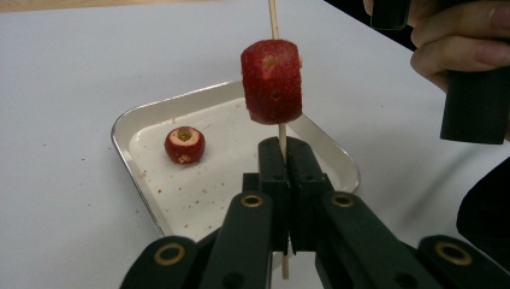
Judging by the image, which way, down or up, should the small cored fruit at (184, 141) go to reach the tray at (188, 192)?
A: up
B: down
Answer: B
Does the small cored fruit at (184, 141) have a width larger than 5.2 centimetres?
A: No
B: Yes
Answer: A
